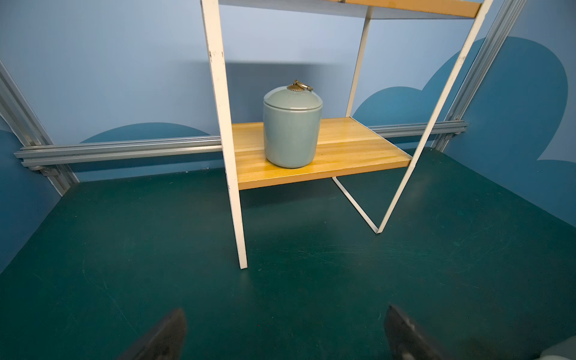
Query: What would you say the width of the grey-blue tea canister @ [292, 105] is in cm? A rough figure will do.
Result: Approximately 7 cm.
Query: From this vantage point, how far off is the grey-blue tea canister @ [292, 105] in cm? A rough figure will do.
Result: Approximately 22 cm.
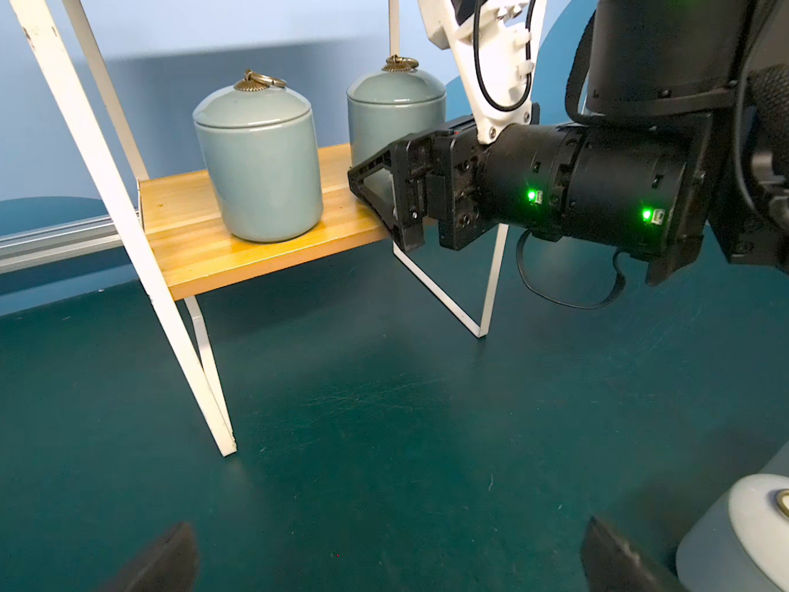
Query: From this vantage point, how far off is the grey-blue tea canister @ [254, 121] in cm? A rough figure will do.
Result: Approximately 23 cm.
